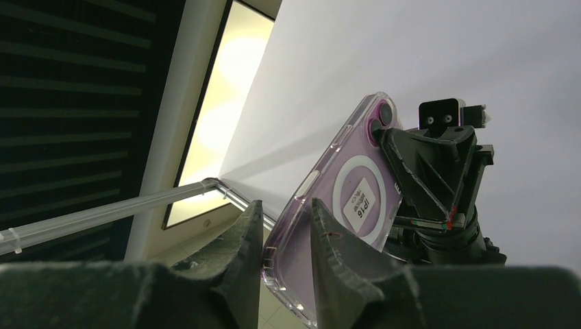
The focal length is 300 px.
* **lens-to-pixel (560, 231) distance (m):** 0.61
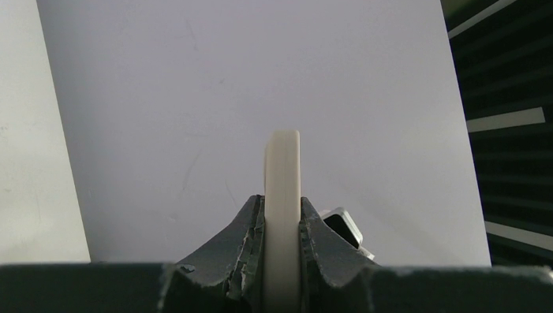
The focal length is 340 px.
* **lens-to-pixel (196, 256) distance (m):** 0.08
